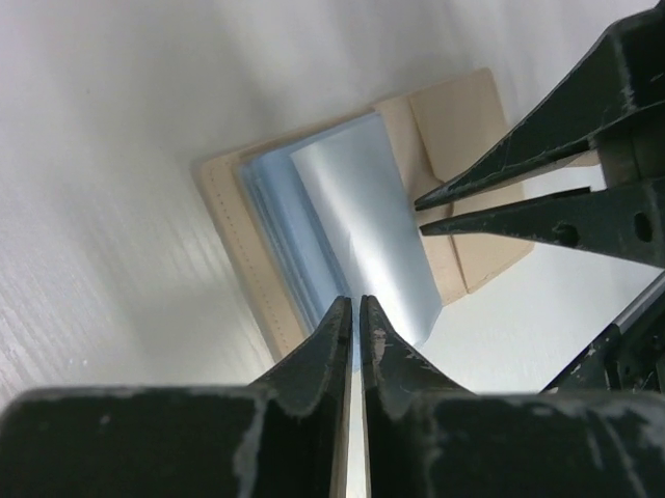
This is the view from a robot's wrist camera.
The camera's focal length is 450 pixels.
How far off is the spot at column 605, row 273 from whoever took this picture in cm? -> 29.9 cm
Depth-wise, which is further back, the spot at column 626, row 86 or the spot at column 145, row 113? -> the spot at column 145, row 113
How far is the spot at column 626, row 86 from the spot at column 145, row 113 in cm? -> 14.6 cm
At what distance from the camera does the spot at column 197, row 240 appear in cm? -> 17.0 cm
